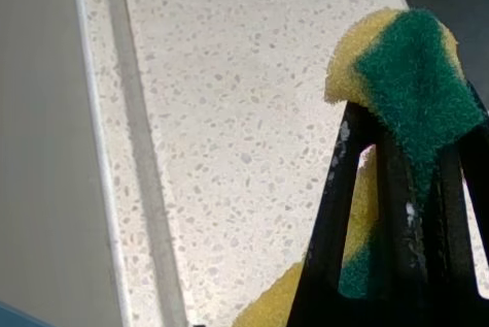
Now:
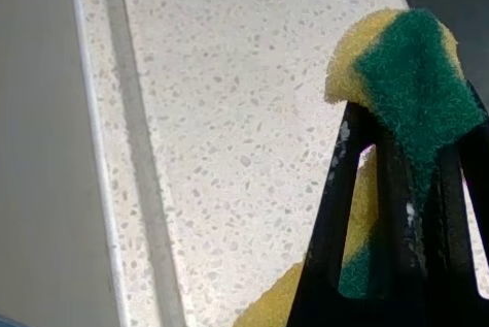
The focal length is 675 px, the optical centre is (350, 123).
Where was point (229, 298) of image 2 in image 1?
[229, 294]
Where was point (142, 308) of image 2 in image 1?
[144, 303]
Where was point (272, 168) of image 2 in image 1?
[272, 165]
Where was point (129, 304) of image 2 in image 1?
[130, 298]
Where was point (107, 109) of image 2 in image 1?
[109, 106]
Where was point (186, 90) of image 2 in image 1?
[187, 88]
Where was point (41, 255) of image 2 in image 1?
[44, 248]
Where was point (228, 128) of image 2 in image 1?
[228, 125]
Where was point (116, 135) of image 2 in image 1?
[118, 132]
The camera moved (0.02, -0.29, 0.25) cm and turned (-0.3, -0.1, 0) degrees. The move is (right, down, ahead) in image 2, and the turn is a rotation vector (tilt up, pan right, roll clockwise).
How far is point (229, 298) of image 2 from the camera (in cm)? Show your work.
Match in image 1: (229, 294)
Lens distortion: small
With the camera's turn undone = (229, 294) rotated by (0.3, 0.1, 0) degrees = (230, 290)
Shift in y = 290 - 298 = -8 px, too small to triangulate
Depth ~ 28.7 cm
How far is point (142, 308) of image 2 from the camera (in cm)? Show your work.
Match in image 1: (144, 303)
Lens distortion: small
With the camera's turn undone = (144, 303) rotated by (0.3, 0.1, 0) degrees = (146, 299)
Shift in y = 299 - 308 = -9 px, too small to triangulate
Depth ~ 28.0 cm
